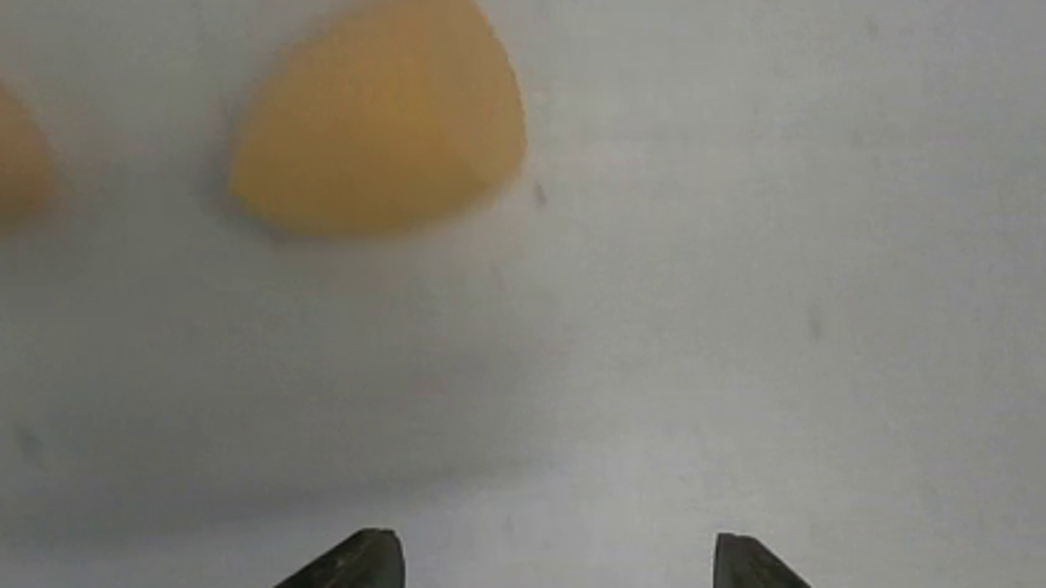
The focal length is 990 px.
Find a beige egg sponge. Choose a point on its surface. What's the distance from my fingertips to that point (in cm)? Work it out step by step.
Where the fingertips would meet: pixel (554, 555), depth ≈ 14.9 cm
Beige egg sponge: pixel (384, 128), depth ≈ 15.8 cm
Ahead = object depth - fingertip depth = 15.8 - 14.9 = 0.9 cm
Right of the fingertips ≈ -2.8 cm
Down from the fingertips ≈ -6.8 cm
Total distance = √(ahead² + right² + down²) = √(0.9² + (-2.8)² + (-6.8)²) = 7.4 cm
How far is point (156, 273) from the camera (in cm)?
18.9
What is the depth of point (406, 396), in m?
0.205
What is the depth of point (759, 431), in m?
0.225
